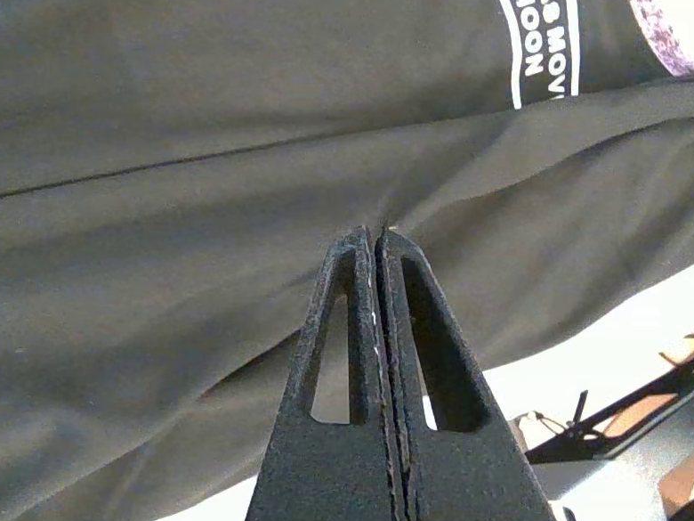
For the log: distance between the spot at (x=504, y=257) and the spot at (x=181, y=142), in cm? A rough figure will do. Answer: About 13 cm.
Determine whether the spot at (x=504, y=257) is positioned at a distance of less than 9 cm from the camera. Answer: no
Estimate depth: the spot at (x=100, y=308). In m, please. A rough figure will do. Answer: Somewhere near 0.15 m.
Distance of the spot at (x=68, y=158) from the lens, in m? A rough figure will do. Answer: The depth is 0.14 m.
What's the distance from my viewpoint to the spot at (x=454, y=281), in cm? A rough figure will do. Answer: Its depth is about 21 cm.
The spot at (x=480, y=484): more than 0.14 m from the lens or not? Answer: no
